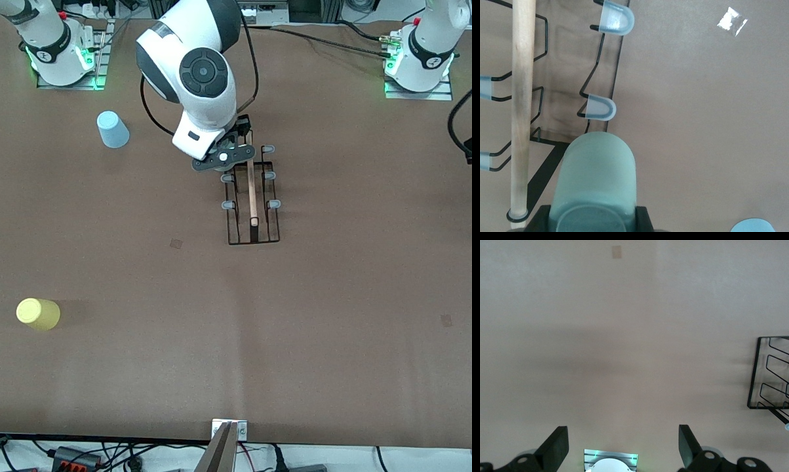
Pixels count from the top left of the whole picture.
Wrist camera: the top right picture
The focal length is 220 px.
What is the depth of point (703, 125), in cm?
33.4
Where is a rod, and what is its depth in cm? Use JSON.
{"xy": [524, 101], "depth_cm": 15.0}
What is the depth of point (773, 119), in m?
0.323
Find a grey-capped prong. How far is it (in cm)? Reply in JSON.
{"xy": [596, 107], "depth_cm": 18.0}
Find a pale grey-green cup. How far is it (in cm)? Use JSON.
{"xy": [594, 198], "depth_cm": 12.7}
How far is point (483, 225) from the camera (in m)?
0.440
